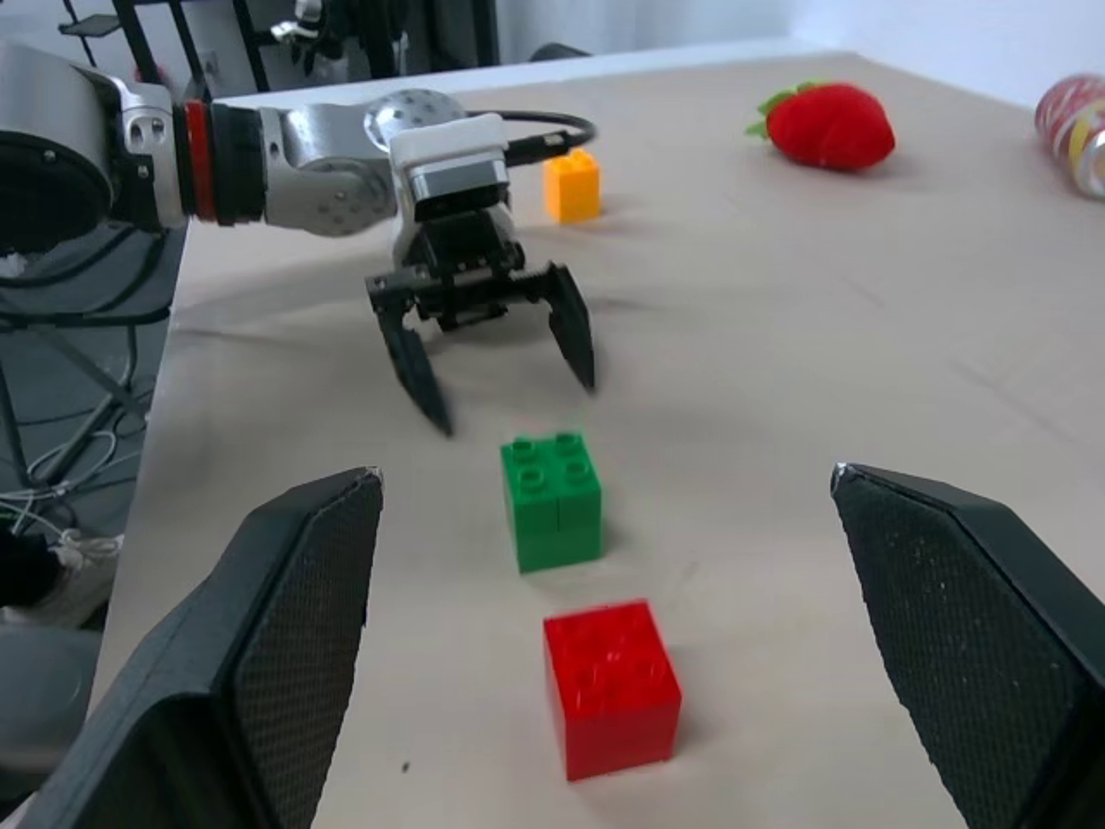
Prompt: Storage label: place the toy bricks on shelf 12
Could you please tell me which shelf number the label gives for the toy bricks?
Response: Shelf 12

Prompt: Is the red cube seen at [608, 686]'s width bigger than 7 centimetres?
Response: no

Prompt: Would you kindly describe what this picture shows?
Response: A robot arm with a black two-fingered gripper reaches over a beige table holding toy bricks, a red plush toy with green leaves and a can, with another gripper's dark jaws in the foreground.

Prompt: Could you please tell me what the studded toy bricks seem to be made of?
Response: The toy bricks seem to be made of plastic.

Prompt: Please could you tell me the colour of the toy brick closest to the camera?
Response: The closest toy brick is red.

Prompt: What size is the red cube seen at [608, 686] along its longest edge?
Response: 4.3 centimetres

